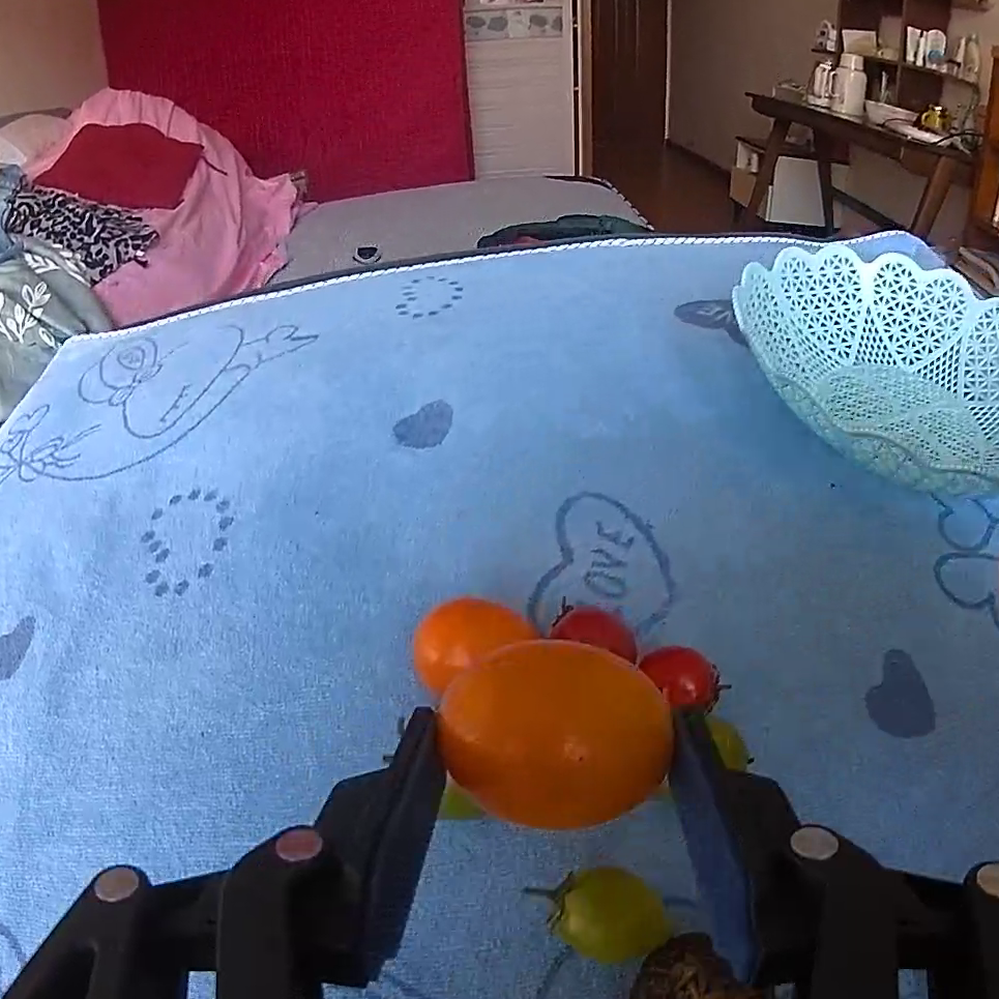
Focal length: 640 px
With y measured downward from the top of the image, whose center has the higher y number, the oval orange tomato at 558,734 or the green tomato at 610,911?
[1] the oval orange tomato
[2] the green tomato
[2]

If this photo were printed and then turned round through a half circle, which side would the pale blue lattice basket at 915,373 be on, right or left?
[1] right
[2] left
[2]

